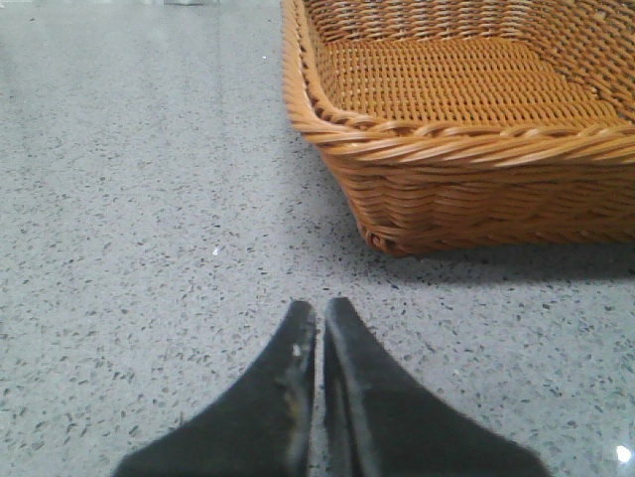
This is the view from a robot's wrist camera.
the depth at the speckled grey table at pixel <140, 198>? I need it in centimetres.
24.3 centimetres
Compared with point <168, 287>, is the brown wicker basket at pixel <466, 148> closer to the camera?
yep
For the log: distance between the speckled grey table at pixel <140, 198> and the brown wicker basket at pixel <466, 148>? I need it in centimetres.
16.4 centimetres
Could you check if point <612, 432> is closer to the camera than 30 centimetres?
yep
